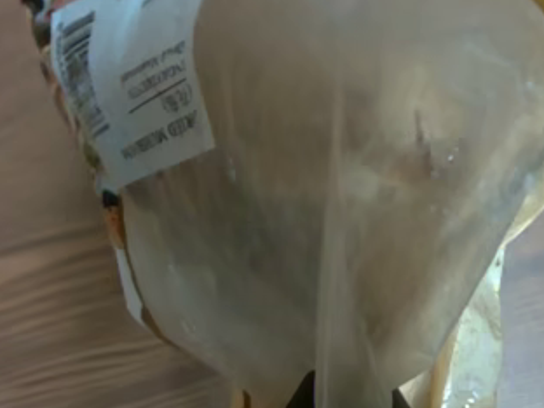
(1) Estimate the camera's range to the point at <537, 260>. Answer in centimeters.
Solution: roughly 21.3 cm
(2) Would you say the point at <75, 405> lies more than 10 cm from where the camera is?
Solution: yes
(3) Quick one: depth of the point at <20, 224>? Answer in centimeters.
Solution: roughly 22.9 cm
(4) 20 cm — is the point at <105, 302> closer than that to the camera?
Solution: no
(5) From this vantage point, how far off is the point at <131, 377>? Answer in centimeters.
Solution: roughly 24.6 cm
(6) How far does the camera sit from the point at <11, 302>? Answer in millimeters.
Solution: roughly 239 mm
